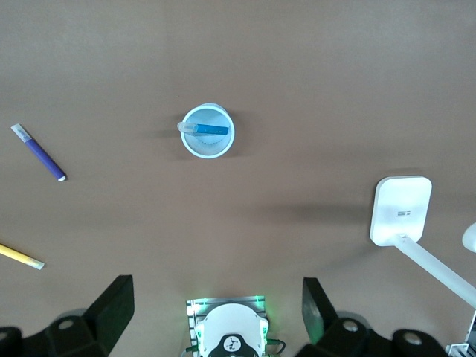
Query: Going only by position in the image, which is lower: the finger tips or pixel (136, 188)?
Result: the finger tips
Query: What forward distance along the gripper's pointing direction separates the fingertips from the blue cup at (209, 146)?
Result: 16.0 inches
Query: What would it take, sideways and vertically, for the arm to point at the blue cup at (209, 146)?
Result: 1.7 inches to the left, then 3.0 inches up
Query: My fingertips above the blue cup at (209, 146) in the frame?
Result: no
